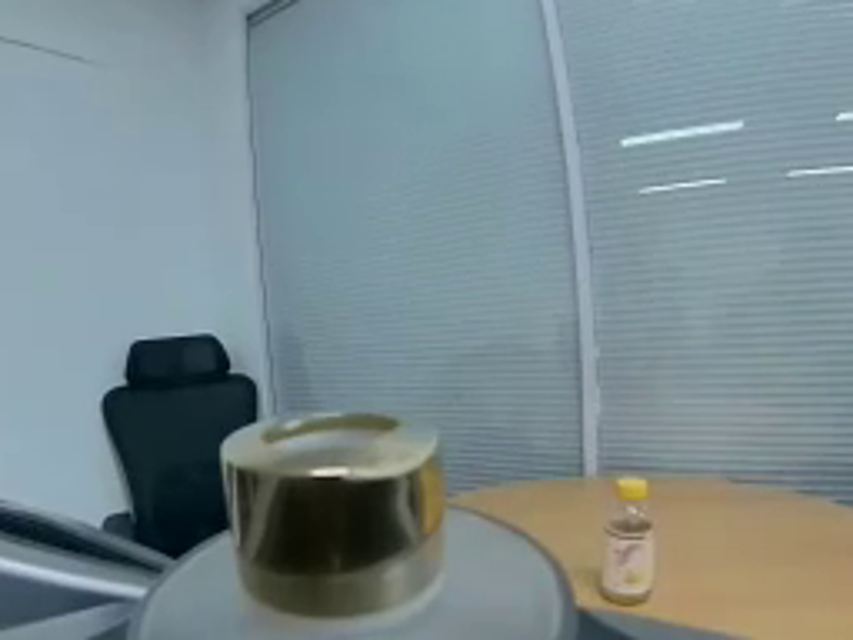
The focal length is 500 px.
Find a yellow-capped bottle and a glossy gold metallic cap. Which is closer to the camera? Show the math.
Yellow-capped bottle: pixel (631, 535), depth ≈ 59.2 cm
Glossy gold metallic cap: pixel (334, 505), depth ≈ 6.2 cm
Compare the depths: 6.2 < 59.2
Closer: glossy gold metallic cap
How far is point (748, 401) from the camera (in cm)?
98.8
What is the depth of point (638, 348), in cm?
112.1
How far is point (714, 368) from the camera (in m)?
1.03
